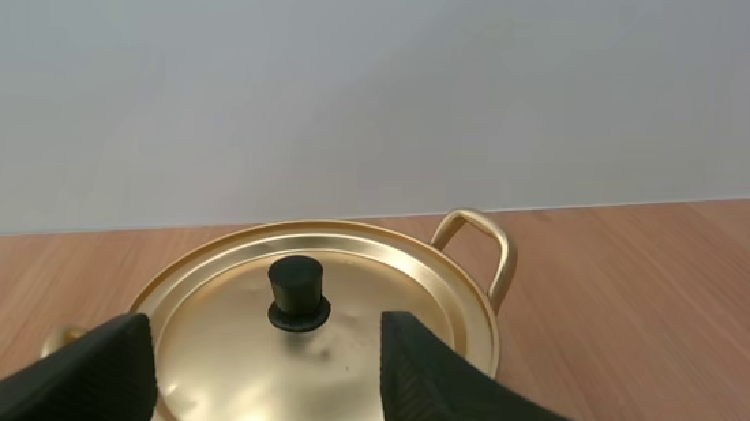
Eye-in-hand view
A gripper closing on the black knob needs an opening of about 21 mm.
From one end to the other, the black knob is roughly 33 mm.
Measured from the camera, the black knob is 220 mm away.
